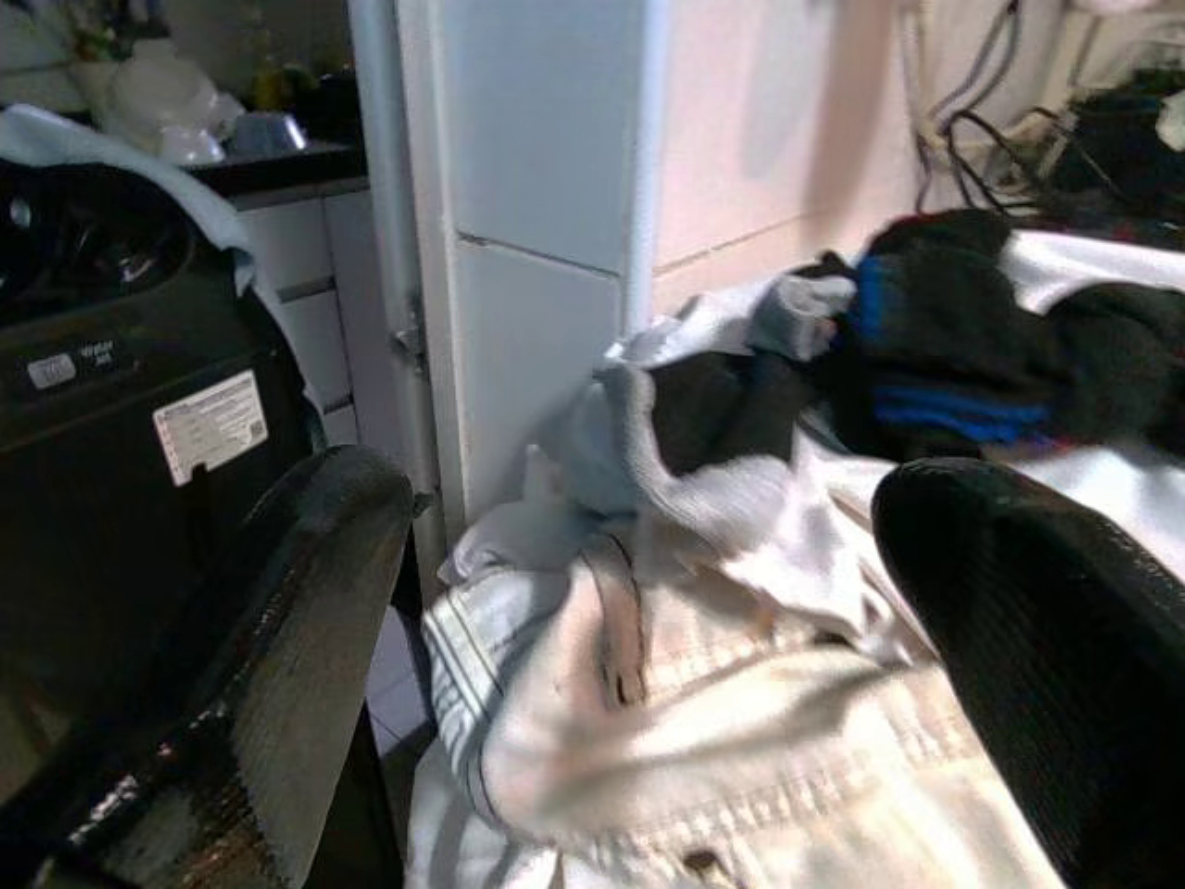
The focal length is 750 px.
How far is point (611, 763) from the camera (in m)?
0.196
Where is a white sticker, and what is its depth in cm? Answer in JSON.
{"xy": [210, 426], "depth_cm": 44.1}
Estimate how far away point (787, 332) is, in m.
0.235
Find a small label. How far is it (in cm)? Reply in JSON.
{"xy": [50, 371], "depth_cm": 36.8}
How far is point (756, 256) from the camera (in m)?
0.463
